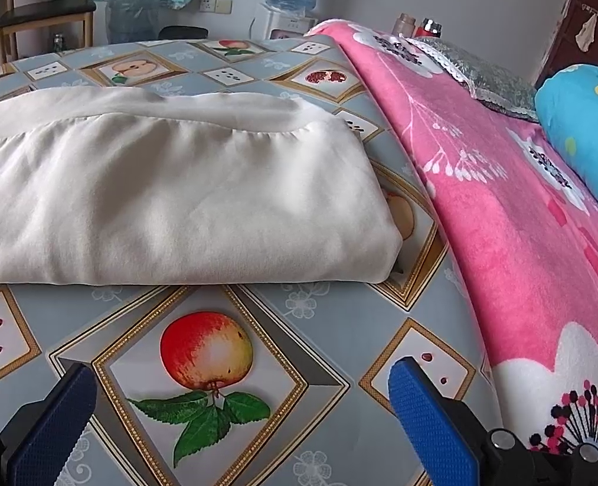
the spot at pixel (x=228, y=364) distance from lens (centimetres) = 20.3
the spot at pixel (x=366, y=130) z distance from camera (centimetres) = 41.1
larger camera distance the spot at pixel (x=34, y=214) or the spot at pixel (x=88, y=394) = spot at pixel (x=34, y=214)
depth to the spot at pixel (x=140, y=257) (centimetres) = 19.7
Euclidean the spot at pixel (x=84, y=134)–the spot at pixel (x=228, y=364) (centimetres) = 20.0
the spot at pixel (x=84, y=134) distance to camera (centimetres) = 23.4
